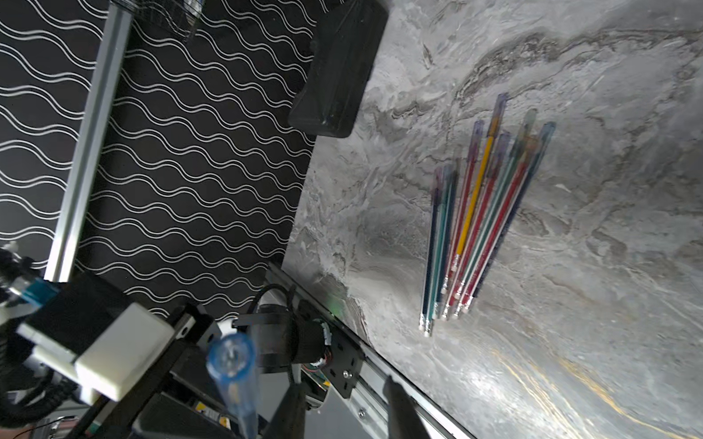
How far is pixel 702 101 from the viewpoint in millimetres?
222

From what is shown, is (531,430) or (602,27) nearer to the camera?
(531,430)

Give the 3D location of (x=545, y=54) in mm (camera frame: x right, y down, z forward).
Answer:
(204, -161, 321)

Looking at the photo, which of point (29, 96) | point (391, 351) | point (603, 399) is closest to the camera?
point (603, 399)

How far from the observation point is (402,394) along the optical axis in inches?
3.26

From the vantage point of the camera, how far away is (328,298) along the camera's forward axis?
0.53 m

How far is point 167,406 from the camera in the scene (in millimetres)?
173

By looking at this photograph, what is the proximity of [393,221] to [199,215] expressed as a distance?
439 millimetres

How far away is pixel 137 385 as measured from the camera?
0.17 metres

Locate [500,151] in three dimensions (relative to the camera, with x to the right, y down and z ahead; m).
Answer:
(0.164, -0.070, 0.332)

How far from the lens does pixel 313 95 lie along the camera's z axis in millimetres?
605

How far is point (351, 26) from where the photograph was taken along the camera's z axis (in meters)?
0.55

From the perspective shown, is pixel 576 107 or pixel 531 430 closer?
pixel 531 430

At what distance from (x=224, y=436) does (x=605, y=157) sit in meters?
0.35

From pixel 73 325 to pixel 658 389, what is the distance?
0.35m

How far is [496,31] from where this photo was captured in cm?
37.7

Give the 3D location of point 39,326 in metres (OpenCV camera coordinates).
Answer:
(-0.129, 0.042, 0.120)

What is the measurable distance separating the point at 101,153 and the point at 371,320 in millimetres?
550

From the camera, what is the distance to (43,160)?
49.1 centimetres

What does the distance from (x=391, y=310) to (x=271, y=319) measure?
0.547 ft

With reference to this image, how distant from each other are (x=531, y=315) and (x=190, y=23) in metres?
0.60

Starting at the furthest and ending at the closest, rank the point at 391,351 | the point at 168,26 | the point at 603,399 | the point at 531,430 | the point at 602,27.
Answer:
the point at 168,26 → the point at 391,351 → the point at 602,27 → the point at 531,430 → the point at 603,399

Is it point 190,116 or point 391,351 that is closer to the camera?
point 391,351
